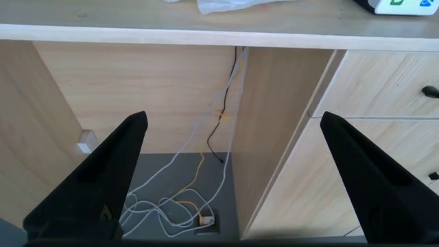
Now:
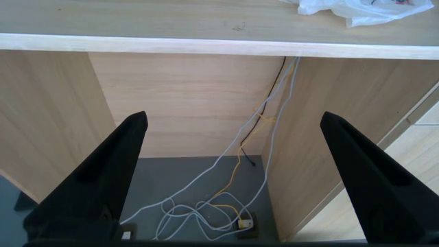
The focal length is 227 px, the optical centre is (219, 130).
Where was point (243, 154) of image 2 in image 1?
[210, 150]
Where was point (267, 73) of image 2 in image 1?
[222, 69]
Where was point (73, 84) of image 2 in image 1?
[14, 78]
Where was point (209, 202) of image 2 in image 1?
[172, 199]
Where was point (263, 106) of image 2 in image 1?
[222, 102]
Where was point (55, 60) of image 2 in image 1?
out of view
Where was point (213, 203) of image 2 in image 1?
[176, 199]
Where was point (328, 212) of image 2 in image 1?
[269, 209]
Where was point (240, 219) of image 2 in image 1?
[200, 216]
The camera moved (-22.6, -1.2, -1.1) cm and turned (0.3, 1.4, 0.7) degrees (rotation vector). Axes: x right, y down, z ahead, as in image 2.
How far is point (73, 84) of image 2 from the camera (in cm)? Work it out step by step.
In image 1: (14, 78)
Lens distortion: small
Corrected for the turn = (14, 78) rotated by (-0.3, -1.4, -0.7) degrees = (3, 81)
Shift in x = 3 − 73 = -70 px
Pixels from centre = 3 − 219 = -216 px
Depth = (focal length × move right − pixels from centre × move ahead) ÷ shift = (227 × (-22.6) − (-216) × (-1.1)) ÷ (-70) = (-5130.2 − 237.6) ÷ (-70) = -5367.8 ÷ (-70) = 76.7 cm
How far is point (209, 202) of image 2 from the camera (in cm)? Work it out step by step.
In image 1: (172, 199)
Lens distortion: small
Corrected for the turn = (172, 199) rotated by (-0.3, -1.4, -0.7) degrees = (167, 201)
Shift in x = 167 − 209 = -42 px
Pixels from centre = 167 − 219 = -52 px
Depth = (focal length × move right − pixels from centre × move ahead) ÷ shift = (227 × (-22.6) − (-52) × (-1.1)) ÷ (-42) = (-5130.2 − 57.2) ÷ (-42) = -5187.4 ÷ (-42) = 123.5 cm
